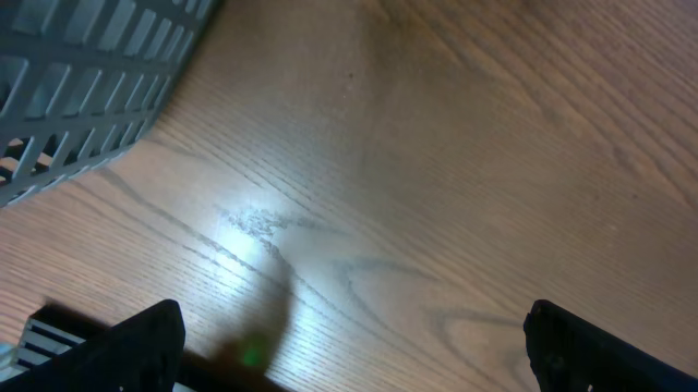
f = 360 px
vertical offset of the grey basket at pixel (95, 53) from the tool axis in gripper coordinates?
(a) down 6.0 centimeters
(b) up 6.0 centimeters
(b) up 6.0 centimeters
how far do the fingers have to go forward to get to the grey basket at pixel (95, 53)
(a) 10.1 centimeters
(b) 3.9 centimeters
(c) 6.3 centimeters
(a) 10.1 centimeters
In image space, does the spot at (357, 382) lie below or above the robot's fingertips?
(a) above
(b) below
(b) below
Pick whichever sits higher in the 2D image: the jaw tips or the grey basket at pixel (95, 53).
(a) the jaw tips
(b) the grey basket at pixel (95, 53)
(b) the grey basket at pixel (95, 53)
